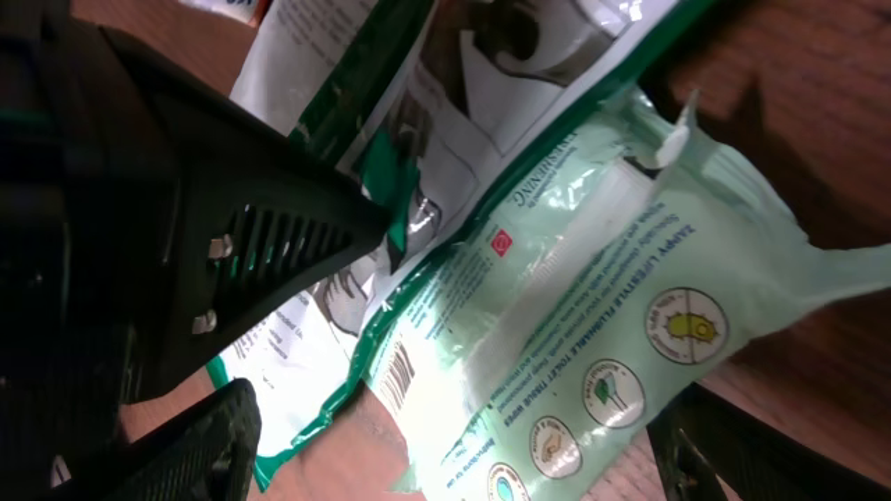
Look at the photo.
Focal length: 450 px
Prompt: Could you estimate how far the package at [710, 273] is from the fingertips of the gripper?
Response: 0.059 meters

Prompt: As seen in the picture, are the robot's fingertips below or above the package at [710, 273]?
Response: below

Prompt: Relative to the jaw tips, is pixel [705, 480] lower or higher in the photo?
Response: lower

